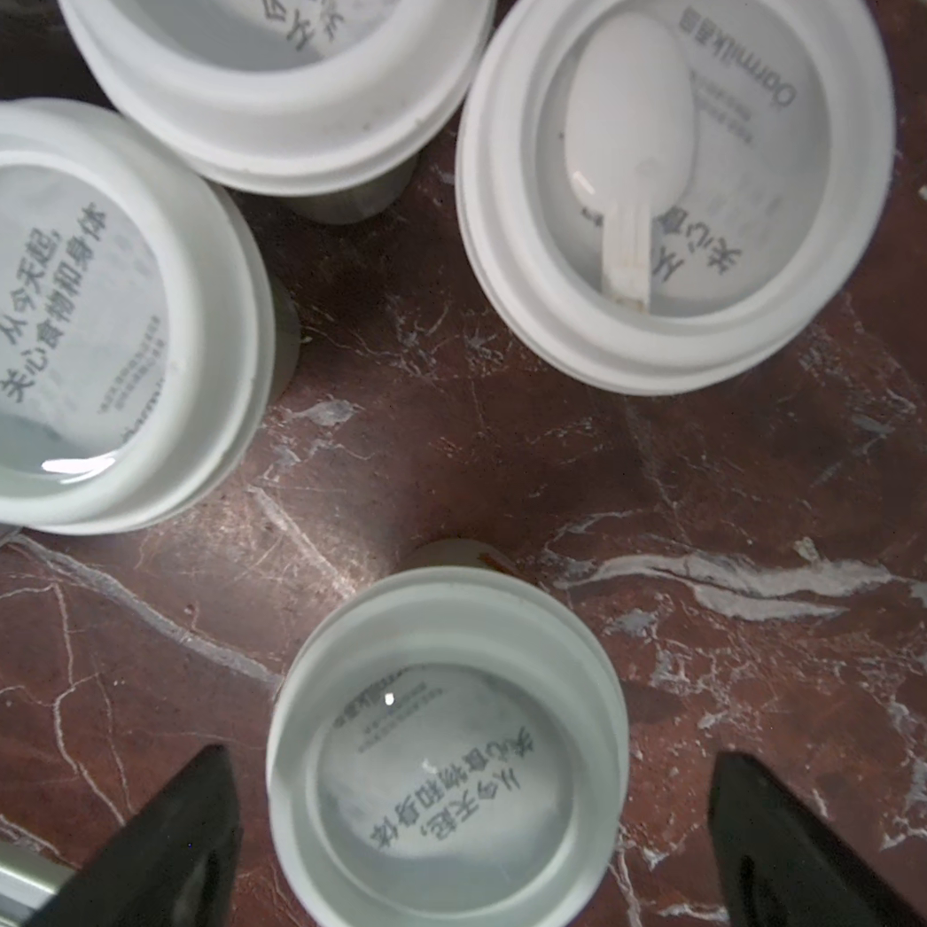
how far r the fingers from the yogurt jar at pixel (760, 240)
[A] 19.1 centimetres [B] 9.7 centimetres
B
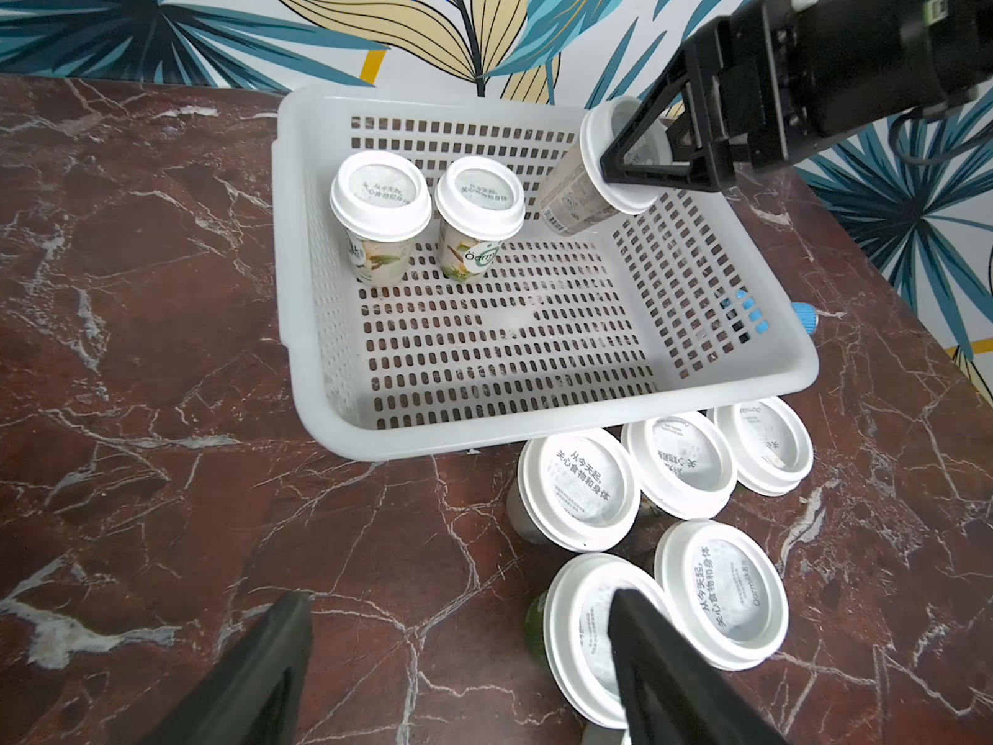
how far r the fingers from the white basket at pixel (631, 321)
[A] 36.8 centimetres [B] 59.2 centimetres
A
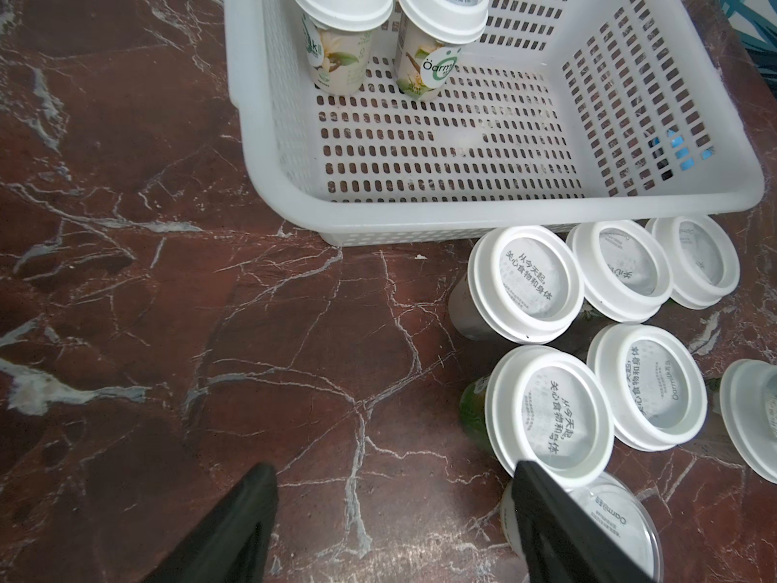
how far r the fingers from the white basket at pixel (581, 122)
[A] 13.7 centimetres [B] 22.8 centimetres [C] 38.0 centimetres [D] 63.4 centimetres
C
